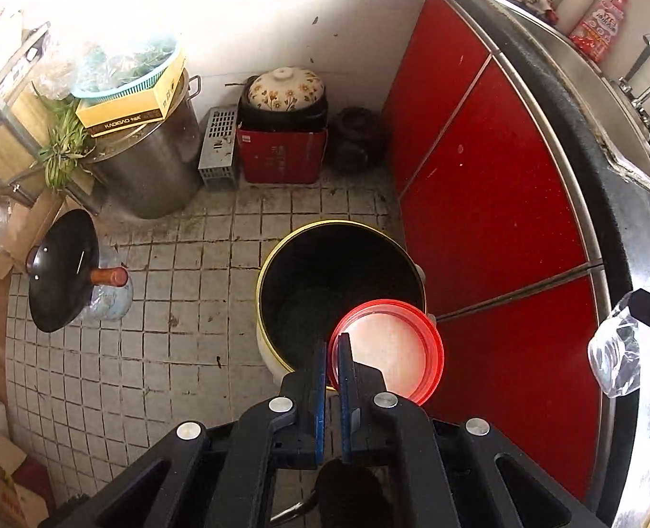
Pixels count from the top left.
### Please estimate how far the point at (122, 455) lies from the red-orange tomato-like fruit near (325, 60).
Not in view

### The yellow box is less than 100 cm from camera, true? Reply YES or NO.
YES

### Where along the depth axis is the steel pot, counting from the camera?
Approximately 70.9 cm

